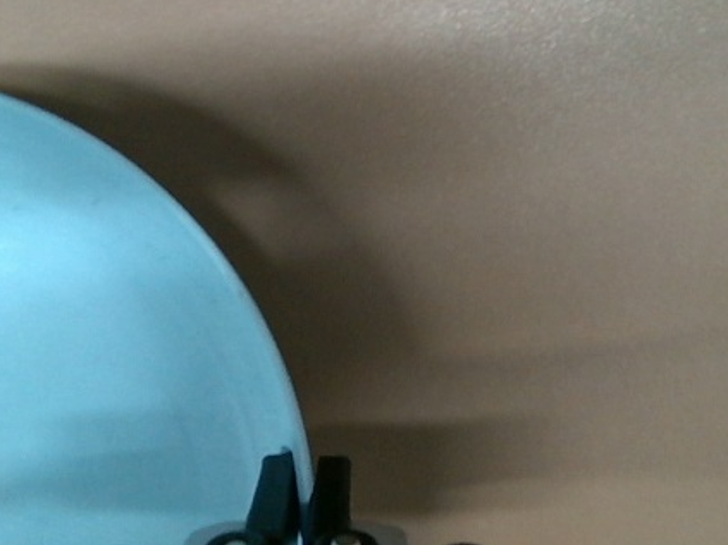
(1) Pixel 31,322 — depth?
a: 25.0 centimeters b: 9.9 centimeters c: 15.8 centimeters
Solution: c
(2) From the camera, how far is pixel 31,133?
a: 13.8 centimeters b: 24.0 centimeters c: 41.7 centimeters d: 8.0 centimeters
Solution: a
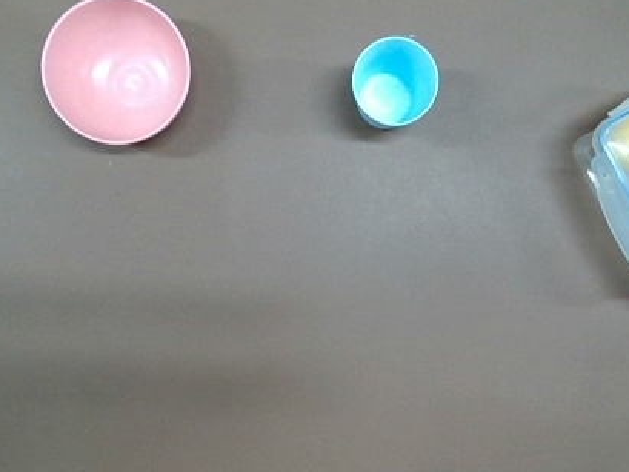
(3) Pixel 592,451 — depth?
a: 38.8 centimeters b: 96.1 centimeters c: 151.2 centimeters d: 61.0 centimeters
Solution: d
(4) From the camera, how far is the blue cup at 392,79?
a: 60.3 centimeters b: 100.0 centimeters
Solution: a
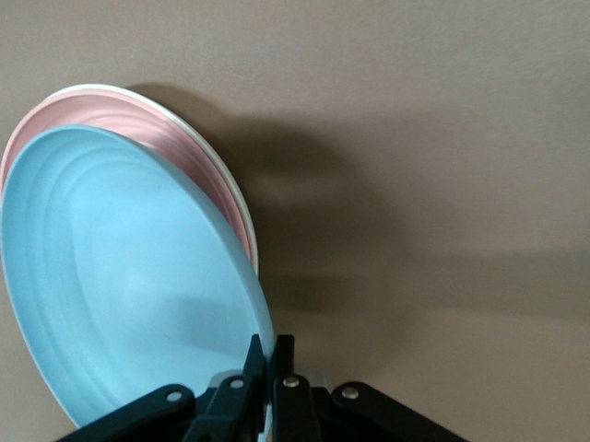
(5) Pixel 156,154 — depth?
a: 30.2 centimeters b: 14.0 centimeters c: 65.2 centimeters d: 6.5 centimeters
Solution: b
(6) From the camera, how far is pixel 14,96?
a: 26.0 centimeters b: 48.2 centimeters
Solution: a
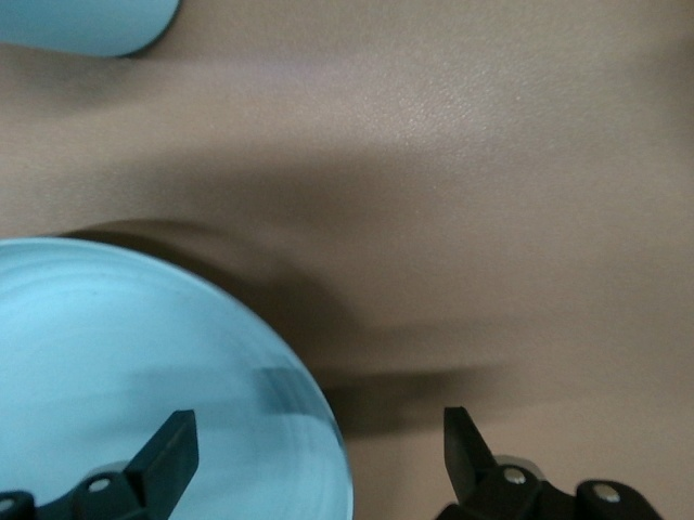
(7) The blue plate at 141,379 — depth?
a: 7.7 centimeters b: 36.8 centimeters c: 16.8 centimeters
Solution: c
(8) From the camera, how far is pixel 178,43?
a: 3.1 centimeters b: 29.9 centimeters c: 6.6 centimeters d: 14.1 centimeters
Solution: d
